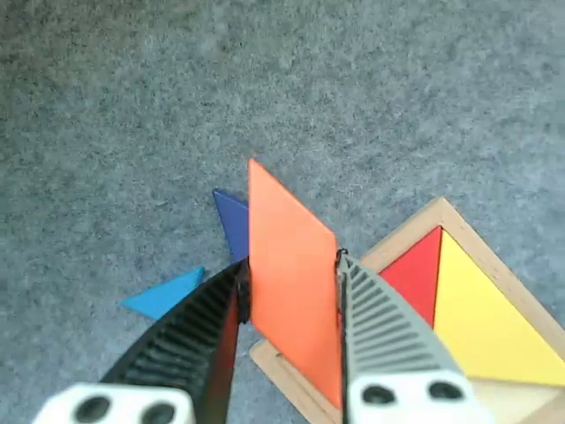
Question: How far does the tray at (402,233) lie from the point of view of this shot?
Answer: The tray at (402,233) lies at roughly 18.5 cm from the camera.

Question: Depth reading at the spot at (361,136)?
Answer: The camera sees the spot at (361,136) at a depth of 19.3 cm.

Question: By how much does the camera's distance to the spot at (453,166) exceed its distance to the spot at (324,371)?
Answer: Relative to the camera, the spot at (453,166) is deeper than the spot at (324,371) by 6.5 cm.

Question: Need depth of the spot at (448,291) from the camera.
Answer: Measured from the camera, the spot at (448,291) is 18.3 cm away.

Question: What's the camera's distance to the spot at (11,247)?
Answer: The spot at (11,247) sits 22.1 cm from the camera.

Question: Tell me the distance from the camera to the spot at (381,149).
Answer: The spot at (381,149) has a depth from the camera of 19.2 cm.

